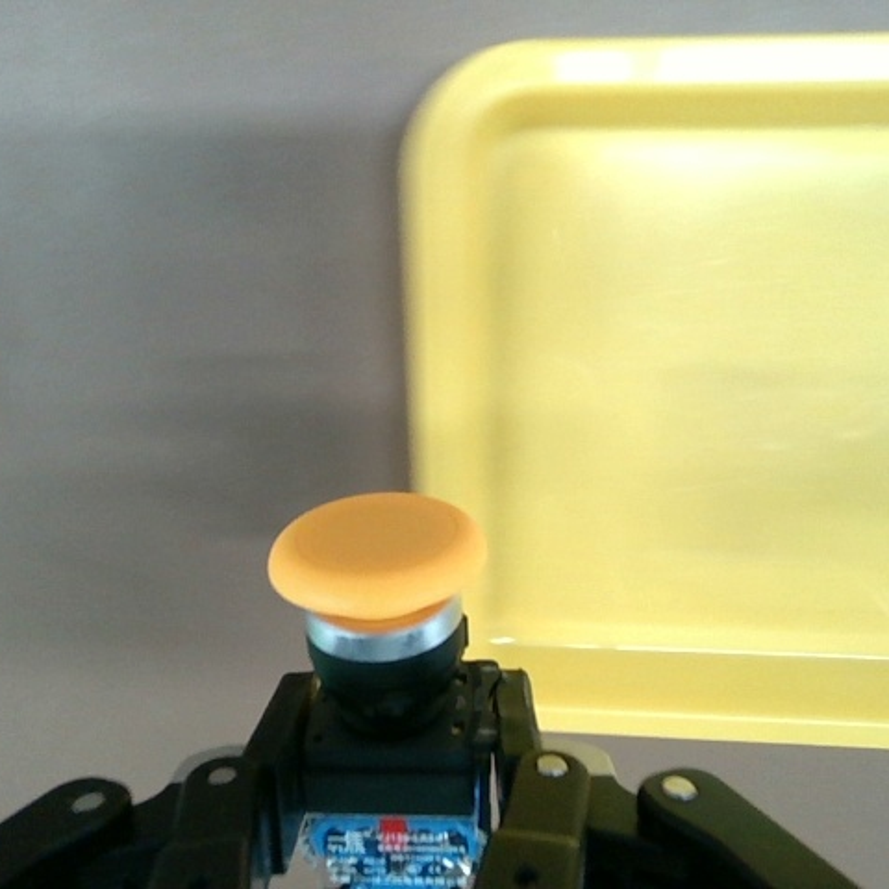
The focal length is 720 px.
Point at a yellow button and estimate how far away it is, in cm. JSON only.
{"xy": [369, 556], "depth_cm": 12.3}
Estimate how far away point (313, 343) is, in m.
0.279
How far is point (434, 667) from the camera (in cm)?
12.6
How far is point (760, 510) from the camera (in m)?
0.291
